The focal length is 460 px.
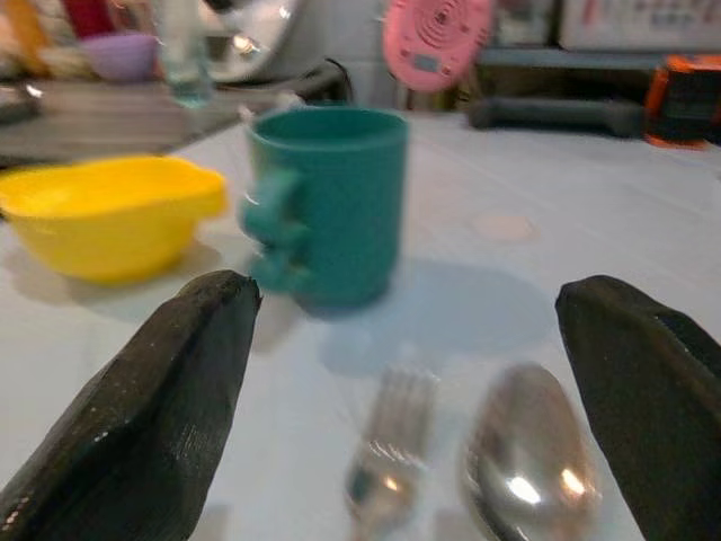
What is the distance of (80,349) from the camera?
0.230m

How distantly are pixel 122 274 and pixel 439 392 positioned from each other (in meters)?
0.189

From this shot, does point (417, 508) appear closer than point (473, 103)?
Yes

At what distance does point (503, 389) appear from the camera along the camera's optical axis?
6.70 inches

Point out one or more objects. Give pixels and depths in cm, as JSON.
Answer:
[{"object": "spoon", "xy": [531, 457], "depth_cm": 14.7}, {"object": "fork", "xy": [389, 461], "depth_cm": 16.1}]

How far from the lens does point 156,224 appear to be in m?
0.251

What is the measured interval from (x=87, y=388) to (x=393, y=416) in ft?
0.435

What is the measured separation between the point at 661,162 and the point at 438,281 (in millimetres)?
332

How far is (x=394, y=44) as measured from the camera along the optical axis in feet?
1.935

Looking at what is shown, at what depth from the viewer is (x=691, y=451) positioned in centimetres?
6.2

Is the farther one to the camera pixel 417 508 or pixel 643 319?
pixel 417 508

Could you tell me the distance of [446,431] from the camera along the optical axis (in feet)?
0.595

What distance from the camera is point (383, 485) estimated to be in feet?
0.513

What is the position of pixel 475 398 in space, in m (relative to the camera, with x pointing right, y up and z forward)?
(0.050, -0.058, 0.196)

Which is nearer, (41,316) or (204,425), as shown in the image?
(204,425)

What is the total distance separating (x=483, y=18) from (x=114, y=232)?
1.757ft

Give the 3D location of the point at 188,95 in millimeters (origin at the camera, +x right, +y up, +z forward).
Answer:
(-265, 260, 707)

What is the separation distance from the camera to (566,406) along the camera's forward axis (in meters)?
0.163
